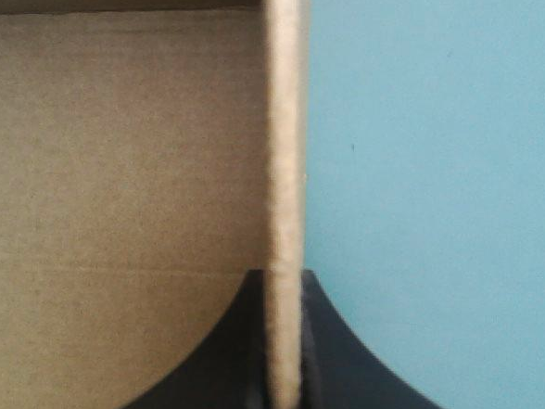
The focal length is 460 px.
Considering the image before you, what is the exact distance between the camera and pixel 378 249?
11.07 inches

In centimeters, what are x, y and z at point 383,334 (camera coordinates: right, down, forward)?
(6.6, 7.7, 27.7)

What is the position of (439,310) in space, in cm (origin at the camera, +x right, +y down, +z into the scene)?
(10.0, 6.3, 27.8)

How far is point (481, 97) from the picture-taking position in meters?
0.28

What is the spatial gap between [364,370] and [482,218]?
234 mm

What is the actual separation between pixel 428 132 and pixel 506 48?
0.07m

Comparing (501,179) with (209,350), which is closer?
(209,350)

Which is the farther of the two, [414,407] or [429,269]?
[429,269]

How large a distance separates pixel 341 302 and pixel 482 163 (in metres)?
0.12

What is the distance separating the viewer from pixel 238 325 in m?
0.09

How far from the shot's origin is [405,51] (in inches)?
11.31

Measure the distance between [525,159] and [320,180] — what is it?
0.13 meters

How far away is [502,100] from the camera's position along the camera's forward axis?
28.5cm

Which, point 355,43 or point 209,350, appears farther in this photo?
point 355,43

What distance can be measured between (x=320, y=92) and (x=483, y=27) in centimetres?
11.1

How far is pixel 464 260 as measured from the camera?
28.0 centimetres

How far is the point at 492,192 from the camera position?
0.28 metres

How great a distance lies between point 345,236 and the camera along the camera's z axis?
0.926 ft

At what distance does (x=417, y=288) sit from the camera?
27.9cm

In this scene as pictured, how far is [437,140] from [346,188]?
0.07 metres

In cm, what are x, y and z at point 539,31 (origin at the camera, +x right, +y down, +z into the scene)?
(17.0, -11.0, 28.8)
